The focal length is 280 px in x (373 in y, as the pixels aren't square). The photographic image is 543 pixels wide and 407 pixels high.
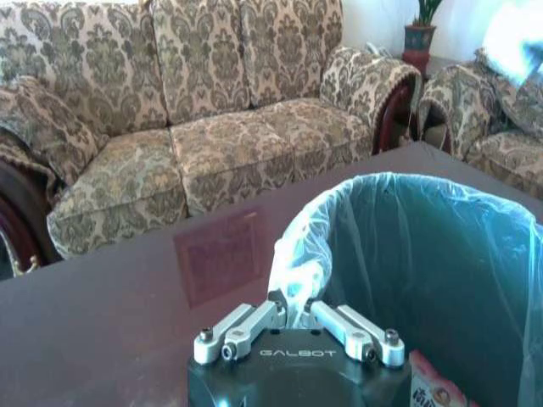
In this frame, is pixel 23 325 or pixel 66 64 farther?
pixel 66 64

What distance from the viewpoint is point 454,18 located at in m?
2.836

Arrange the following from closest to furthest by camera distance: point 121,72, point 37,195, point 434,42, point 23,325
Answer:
point 23,325 → point 37,195 → point 121,72 → point 434,42

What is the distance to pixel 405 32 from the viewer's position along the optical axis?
8.234ft

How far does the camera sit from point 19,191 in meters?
1.051

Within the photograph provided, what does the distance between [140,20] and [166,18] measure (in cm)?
14.2

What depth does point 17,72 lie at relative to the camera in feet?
4.420

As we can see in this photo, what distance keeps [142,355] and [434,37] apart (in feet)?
10.930

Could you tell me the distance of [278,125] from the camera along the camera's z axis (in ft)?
5.343

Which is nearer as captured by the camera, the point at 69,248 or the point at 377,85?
the point at 69,248

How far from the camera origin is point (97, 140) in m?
1.418

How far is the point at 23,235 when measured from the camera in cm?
110.0

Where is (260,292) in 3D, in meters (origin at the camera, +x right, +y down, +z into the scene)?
(-0.034, 0.162, 0.688)

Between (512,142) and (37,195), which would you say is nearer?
(37,195)

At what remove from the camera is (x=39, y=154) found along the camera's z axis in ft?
3.707

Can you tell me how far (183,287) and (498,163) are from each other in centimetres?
149.3

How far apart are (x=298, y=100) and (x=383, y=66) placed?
55.8cm

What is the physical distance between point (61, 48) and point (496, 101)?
2.294 metres

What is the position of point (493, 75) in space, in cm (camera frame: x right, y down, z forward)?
(119.4, -53.5, 149.0)

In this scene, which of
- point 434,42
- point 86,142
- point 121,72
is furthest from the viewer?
point 434,42

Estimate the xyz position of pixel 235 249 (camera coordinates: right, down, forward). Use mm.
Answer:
(-115, 96, 817)

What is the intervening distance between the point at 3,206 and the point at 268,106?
138.4 cm

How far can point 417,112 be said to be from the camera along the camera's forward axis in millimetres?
1651
